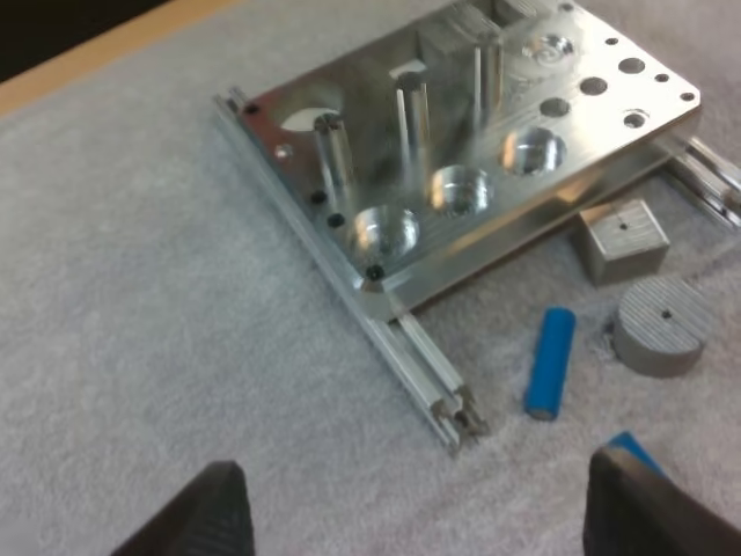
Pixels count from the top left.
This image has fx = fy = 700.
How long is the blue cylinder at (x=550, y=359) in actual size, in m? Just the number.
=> 0.07
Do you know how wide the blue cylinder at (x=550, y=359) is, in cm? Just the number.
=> 2
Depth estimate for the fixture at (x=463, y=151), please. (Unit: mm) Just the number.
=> 431
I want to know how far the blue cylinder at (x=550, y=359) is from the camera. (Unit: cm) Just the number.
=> 39
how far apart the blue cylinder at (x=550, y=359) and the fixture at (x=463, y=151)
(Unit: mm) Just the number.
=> 137
